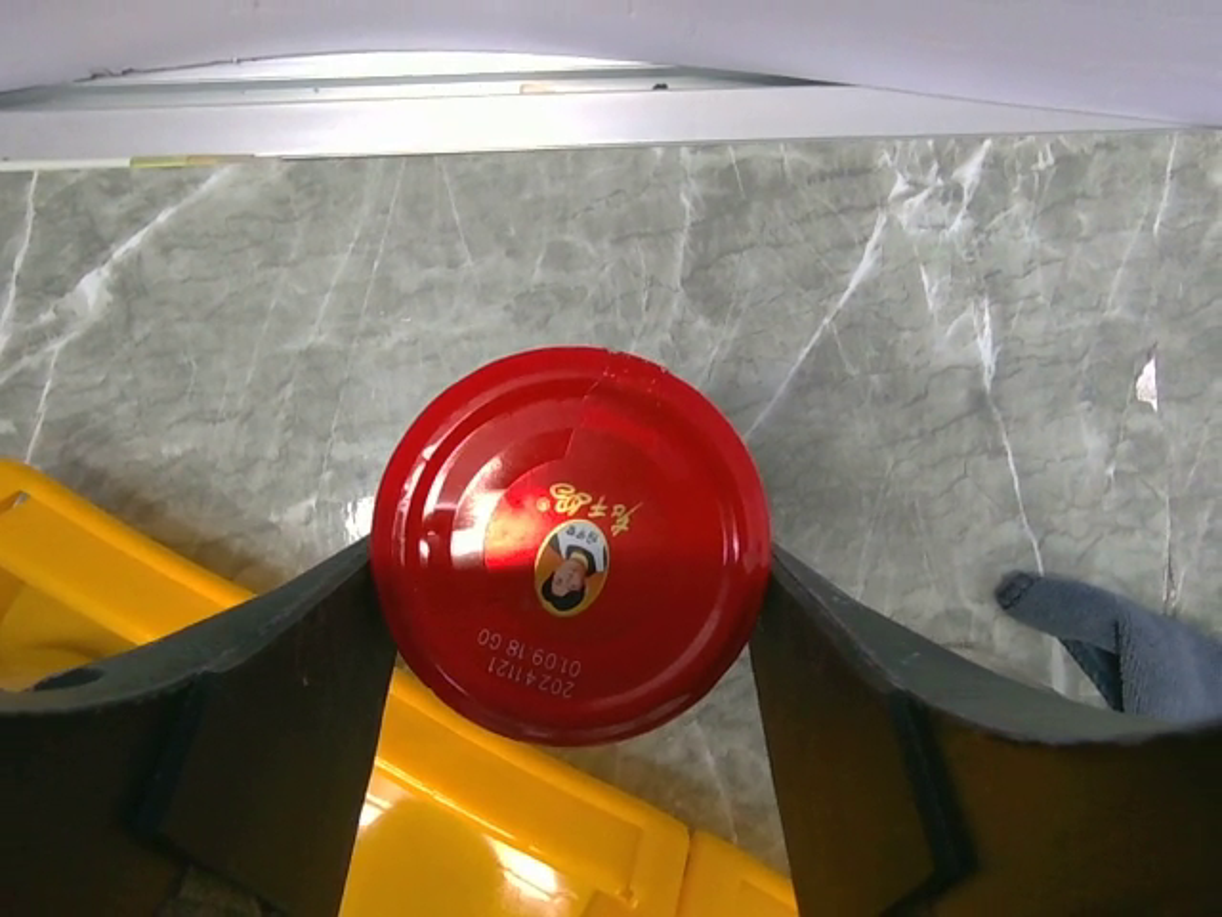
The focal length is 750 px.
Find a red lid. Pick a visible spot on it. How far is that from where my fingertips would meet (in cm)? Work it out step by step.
Where the fingertips would meet: at (578, 552), depth: about 14.9 cm
Red lid: at (569, 545), depth: about 11.9 cm
Ahead = object depth - fingertip depth = 11.9 - 14.9 = -3.0 cm
Right of the fingertips: about 0.0 cm
Down from the fingertips: about -0.5 cm
Total distance = sqrt(ahead^2 + right^2 + down^2) = sqrt((-3.0)^2 + 0.0^2 + (-0.5)^2) = 3.0 cm
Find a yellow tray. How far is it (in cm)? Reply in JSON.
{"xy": [510, 835], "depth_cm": 20.8}
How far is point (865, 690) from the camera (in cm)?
8.1
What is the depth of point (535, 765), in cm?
22.0
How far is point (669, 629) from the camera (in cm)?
11.9
